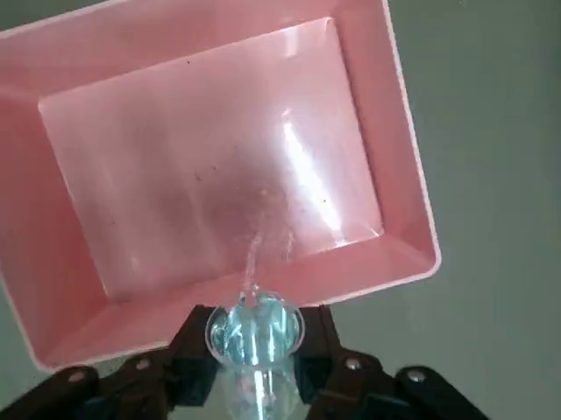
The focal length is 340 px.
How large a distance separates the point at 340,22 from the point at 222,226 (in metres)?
0.223

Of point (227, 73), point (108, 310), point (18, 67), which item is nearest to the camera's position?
point (18, 67)

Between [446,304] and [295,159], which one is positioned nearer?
[295,159]

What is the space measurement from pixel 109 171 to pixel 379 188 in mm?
268

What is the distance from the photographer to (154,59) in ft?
1.008

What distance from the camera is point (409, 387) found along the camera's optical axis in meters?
0.089

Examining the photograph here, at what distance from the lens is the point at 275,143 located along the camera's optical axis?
333mm

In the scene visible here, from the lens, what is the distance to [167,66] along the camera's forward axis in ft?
1.051

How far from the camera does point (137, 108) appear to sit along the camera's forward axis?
0.326m

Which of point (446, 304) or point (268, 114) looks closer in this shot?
point (268, 114)

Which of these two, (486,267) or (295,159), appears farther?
(486,267)

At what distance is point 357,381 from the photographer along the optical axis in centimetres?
9.2

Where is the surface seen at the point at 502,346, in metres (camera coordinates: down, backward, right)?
(0.148, -0.373, 0.244)

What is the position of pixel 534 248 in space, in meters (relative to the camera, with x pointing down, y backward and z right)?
(0.038, -0.356, 0.266)

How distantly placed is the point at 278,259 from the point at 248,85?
0.175 meters

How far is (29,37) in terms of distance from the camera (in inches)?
9.00

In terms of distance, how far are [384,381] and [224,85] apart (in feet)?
0.976

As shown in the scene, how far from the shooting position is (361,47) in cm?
27.6

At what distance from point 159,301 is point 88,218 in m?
0.111

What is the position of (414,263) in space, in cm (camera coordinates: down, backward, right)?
(4.0, -26.9, 10.4)

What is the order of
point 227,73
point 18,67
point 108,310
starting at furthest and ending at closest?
point 108,310
point 227,73
point 18,67

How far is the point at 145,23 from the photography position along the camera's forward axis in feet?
0.811

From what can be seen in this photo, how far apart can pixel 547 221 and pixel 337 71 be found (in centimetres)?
26.9
